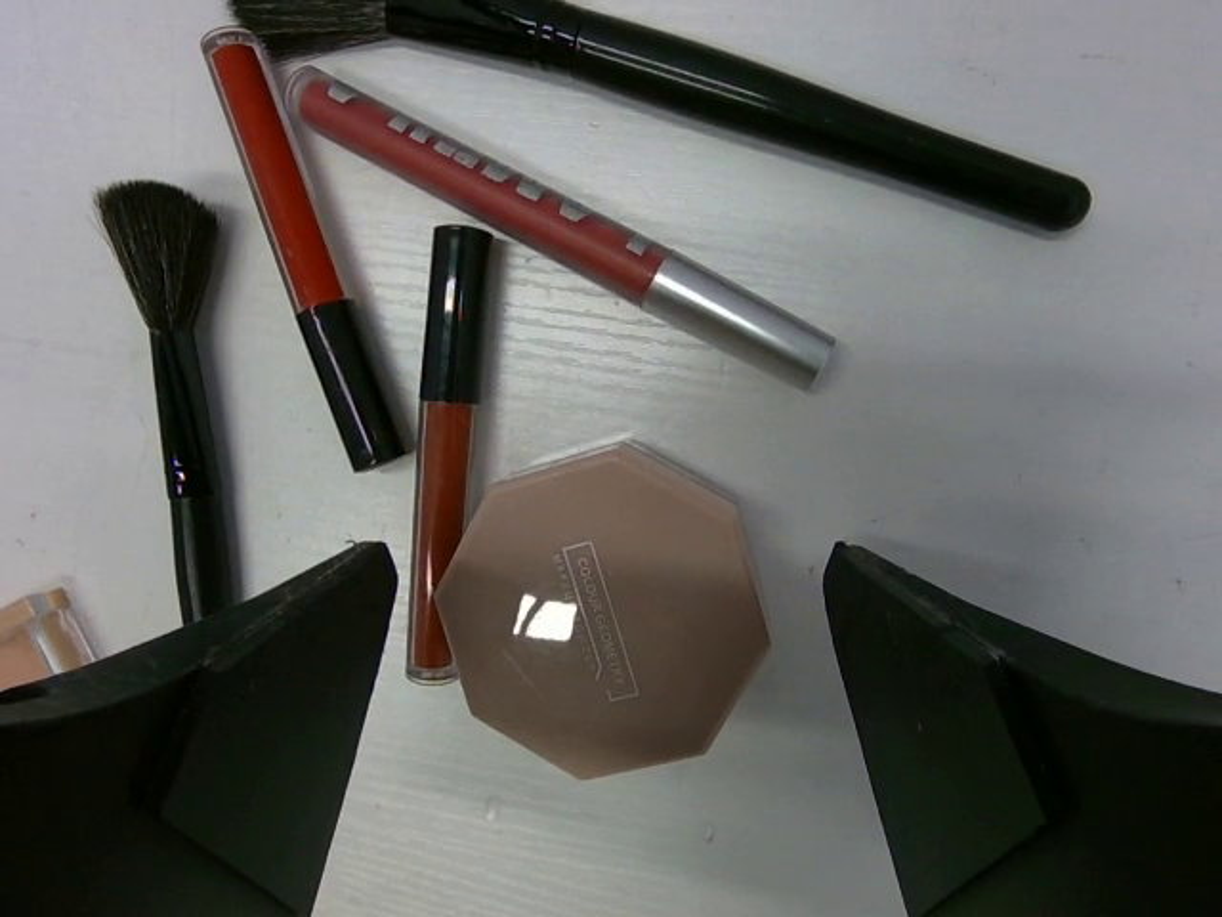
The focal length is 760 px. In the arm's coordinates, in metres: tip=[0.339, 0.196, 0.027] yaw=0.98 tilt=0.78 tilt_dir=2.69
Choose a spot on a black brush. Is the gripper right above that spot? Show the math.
Black brush: pixel (163, 234)
Spot straight below the gripper: (604, 560)
Offset right in the image ≈ -0.101 m
Offset up in the image ≈ 0.070 m
Image right, in the arm's axes = (cos(yaw), sin(yaw)) = (cos(0.98), sin(0.98)) = (0.557, 0.830)
Image up, in the arm's axes = (-sin(yaw), cos(yaw)) = (-0.830, 0.557)
Move = offset right × image right + offset up × image up = -0.101 × (0.557, 0.830) + 0.070 × (-0.830, 0.557) = (-0.114, -0.045) m
Target = tip + move = (0.339, 0.196) + (-0.114, -0.045) = (0.225, 0.151) m
Length of the move = √((-0.114)² + (-0.045)²) = 0.123 m
Lined up (within 0.02 m)? 0.123 ≥ 0.02, so no
